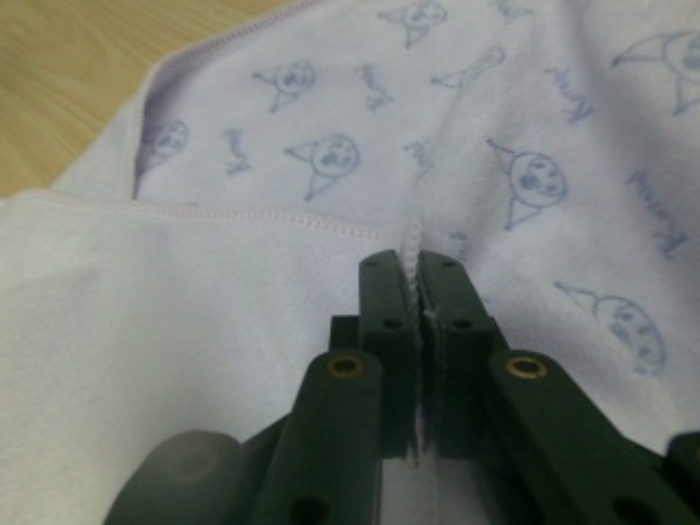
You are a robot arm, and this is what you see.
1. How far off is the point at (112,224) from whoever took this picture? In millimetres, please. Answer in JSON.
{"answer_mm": 182}
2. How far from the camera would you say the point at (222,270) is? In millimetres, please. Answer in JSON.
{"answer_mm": 158}
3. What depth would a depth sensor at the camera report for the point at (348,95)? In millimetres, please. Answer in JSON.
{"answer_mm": 184}
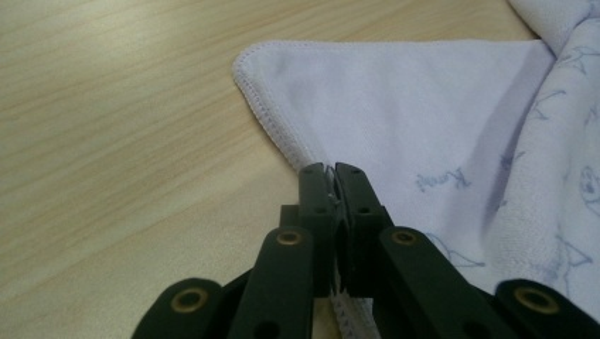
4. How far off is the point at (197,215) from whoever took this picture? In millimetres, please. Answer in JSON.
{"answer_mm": 109}
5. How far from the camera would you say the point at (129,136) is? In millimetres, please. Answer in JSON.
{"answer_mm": 116}
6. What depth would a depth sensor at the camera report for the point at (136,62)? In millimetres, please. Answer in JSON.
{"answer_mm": 133}
